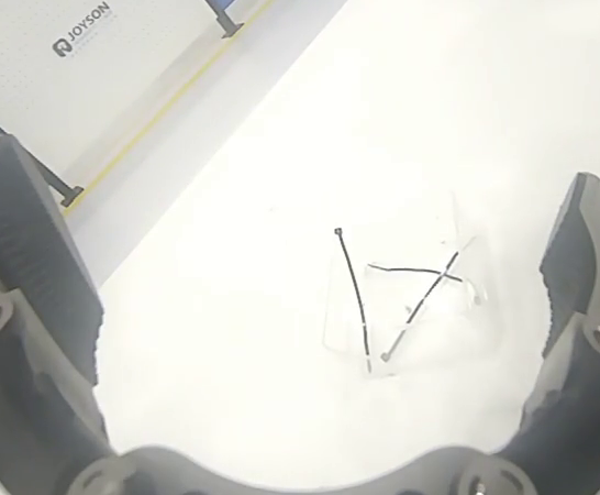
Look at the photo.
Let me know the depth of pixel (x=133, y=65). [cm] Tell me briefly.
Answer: Measured from the camera, pixel (x=133, y=65) is 308.6 centimeters away.
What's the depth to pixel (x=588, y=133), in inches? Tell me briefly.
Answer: Pixel (x=588, y=133) lies at roughly 13.7 inches from the camera.
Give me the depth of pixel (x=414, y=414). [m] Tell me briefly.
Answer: The distance between the lens and pixel (x=414, y=414) is 0.311 meters.
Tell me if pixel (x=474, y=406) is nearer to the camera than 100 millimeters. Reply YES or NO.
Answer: NO
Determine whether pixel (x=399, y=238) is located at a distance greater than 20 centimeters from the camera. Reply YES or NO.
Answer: YES
